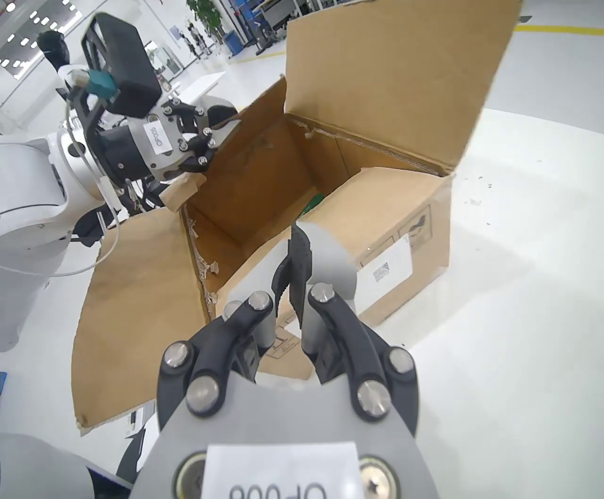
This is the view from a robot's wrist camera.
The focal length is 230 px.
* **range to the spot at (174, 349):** 6.7 cm.
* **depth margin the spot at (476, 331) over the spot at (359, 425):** 18.1 cm.
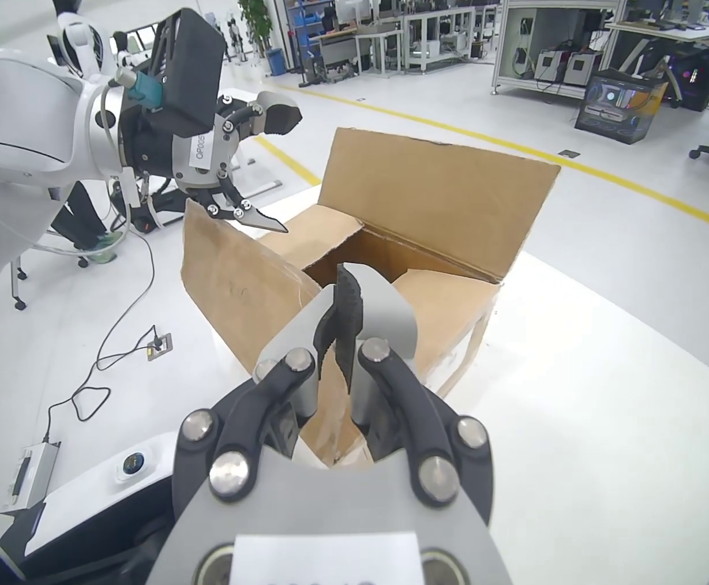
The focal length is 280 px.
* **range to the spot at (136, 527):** 52.5 cm.
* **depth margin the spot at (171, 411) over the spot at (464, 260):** 70.3 cm.
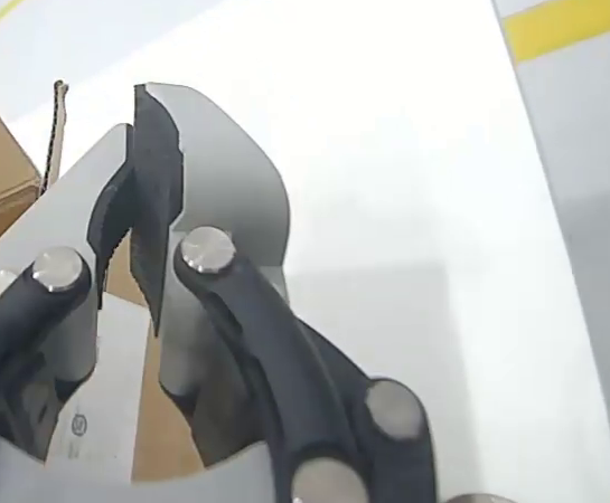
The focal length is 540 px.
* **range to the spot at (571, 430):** 28.4 cm.
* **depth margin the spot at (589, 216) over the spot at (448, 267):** 57.1 cm.
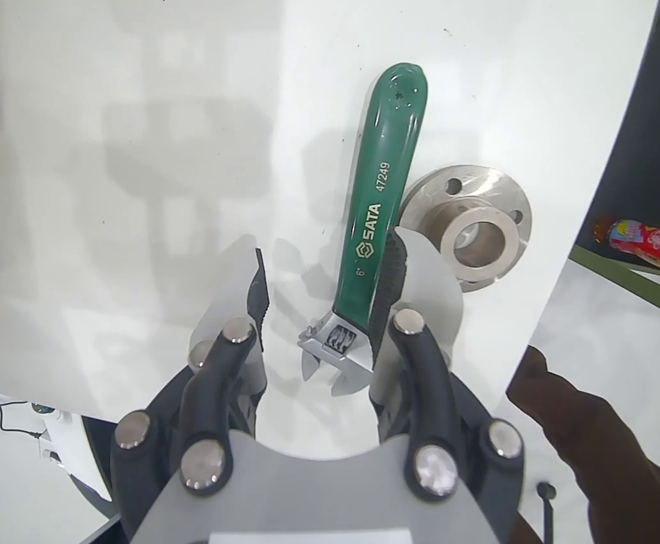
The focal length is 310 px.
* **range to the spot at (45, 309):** 17.1 cm.
